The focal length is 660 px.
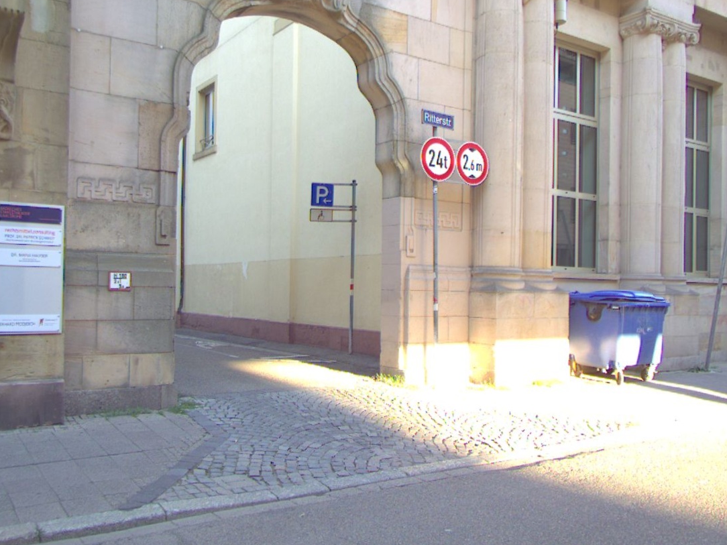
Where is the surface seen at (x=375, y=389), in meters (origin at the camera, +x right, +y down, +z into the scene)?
(0.14, 1.46, 8.69)

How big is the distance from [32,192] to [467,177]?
5.96 meters

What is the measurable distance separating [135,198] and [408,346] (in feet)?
13.9

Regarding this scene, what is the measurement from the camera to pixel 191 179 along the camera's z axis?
17991 mm

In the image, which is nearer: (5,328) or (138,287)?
(5,328)

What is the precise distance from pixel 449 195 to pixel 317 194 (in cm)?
296

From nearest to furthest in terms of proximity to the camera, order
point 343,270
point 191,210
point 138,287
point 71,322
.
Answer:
point 71,322 < point 138,287 < point 343,270 < point 191,210

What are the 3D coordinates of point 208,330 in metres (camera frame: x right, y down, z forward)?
(-3.86, 1.39, 16.12)

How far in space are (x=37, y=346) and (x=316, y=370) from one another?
4.49m

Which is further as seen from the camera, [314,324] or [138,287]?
[314,324]

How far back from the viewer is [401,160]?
9.45 m

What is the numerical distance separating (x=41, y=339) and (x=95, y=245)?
3.89 ft

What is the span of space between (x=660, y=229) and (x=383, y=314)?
19.6ft

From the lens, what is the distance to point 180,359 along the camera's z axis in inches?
398

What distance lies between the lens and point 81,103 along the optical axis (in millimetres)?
6644

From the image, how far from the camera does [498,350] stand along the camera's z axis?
971 centimetres

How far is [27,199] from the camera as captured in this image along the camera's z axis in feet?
19.4

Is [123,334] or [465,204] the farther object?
[465,204]

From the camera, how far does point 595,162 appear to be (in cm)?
1243

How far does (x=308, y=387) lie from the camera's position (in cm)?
832

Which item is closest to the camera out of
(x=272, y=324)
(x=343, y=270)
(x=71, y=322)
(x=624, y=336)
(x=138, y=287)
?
(x=71, y=322)

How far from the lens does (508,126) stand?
32.6 ft

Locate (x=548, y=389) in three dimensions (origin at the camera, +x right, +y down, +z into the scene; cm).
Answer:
(243, 151, 928)
